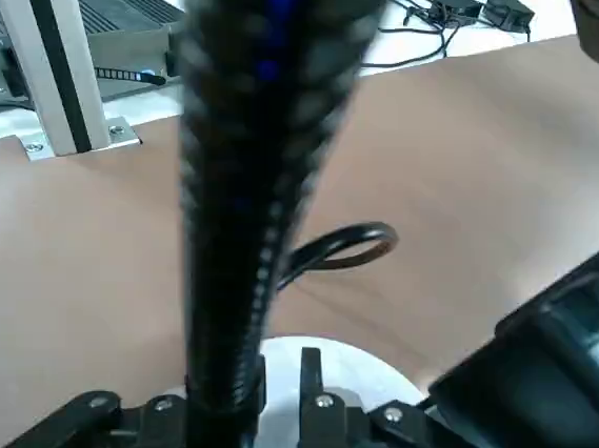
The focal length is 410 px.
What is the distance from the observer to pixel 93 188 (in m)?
0.29

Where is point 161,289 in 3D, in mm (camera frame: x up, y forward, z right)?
(-38, 234, -79)

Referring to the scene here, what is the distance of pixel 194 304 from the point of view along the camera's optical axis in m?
0.07

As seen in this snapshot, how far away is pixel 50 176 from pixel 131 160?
56 millimetres

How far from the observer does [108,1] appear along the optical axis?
428mm

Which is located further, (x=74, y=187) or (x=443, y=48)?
(x=443, y=48)

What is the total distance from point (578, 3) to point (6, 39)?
1.326ft

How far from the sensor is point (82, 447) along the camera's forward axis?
8.7 centimetres

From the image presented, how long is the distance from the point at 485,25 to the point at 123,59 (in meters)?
0.64

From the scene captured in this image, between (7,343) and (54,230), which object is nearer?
(7,343)

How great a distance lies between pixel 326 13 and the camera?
0.04 meters

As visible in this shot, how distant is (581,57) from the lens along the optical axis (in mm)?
652

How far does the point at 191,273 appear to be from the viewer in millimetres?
60

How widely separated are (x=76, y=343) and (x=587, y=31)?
25.4cm

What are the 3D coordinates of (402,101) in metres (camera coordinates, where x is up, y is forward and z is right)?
(0.135, 0.452, 0.114)

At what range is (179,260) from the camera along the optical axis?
0.824 feet

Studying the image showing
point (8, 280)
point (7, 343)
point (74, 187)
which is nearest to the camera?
point (7, 343)

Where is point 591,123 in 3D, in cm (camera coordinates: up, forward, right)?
(11.8, 47.5, 34.2)

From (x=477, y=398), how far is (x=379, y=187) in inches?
9.48

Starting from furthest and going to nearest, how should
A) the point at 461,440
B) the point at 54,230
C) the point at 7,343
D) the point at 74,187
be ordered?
1. the point at 74,187
2. the point at 54,230
3. the point at 7,343
4. the point at 461,440

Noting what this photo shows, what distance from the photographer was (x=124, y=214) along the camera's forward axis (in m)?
0.27

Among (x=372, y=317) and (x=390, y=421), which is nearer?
(x=390, y=421)

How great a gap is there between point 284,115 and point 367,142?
349 mm
